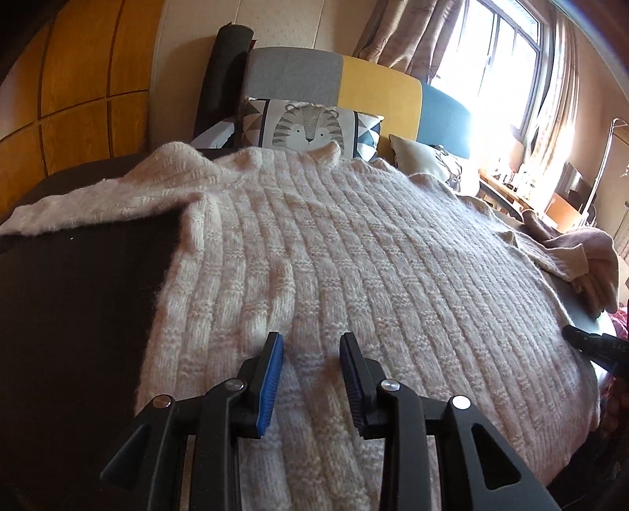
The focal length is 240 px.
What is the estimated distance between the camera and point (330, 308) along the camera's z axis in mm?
148

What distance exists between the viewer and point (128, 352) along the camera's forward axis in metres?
0.11

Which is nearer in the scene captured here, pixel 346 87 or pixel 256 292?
pixel 256 292

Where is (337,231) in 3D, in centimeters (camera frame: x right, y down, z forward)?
(2.6, -3.5, 21.7)

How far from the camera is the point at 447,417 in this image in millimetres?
57

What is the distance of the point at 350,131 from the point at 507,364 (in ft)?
2.81

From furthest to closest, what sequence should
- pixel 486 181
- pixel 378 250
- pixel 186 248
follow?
1. pixel 486 181
2. pixel 378 250
3. pixel 186 248

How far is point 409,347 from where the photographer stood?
0.436ft

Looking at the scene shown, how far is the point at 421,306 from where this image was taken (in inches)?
6.29

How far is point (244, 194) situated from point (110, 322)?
7.21 inches

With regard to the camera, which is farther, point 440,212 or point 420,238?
point 440,212

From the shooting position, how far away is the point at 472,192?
87.7cm

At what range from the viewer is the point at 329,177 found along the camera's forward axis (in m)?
0.31

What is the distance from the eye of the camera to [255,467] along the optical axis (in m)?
0.07

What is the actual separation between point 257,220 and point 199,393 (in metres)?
0.16

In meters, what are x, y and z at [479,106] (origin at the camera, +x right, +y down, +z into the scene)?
(1.121, -1.072, 1.009)

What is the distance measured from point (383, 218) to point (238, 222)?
15.0 centimetres

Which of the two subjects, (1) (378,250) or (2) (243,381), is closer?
(2) (243,381)

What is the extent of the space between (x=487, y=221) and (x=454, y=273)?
252 mm

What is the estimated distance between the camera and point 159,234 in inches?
7.74

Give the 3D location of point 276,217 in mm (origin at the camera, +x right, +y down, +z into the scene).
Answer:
(-30, -49, 220)

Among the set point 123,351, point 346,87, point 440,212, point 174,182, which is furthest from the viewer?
point 346,87

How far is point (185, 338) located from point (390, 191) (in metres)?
0.31
